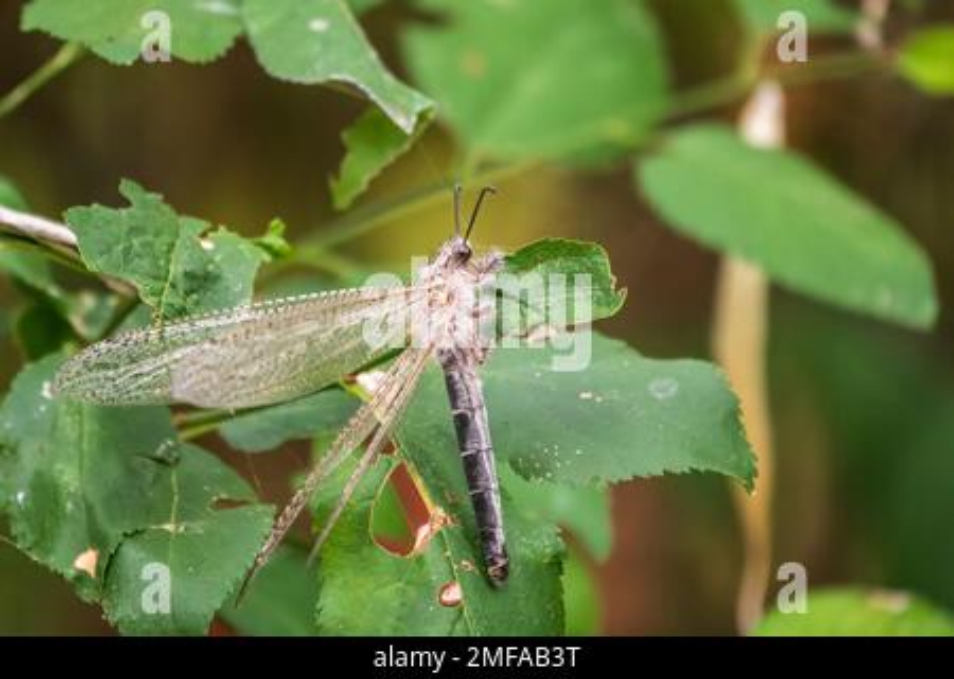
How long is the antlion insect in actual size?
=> 47 mm.
